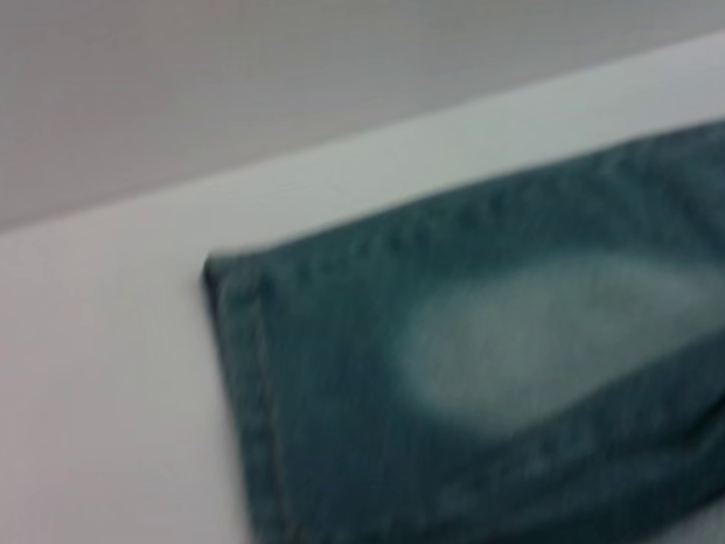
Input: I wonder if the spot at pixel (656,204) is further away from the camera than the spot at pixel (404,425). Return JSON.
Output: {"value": true}
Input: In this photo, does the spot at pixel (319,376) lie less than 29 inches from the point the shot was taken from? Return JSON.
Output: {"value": true}
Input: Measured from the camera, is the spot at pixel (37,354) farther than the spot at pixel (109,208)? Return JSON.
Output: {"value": false}
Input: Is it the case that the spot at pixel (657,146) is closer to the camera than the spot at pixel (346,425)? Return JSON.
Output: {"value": false}
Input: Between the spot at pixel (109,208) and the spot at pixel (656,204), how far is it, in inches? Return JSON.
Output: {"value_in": 13.2}
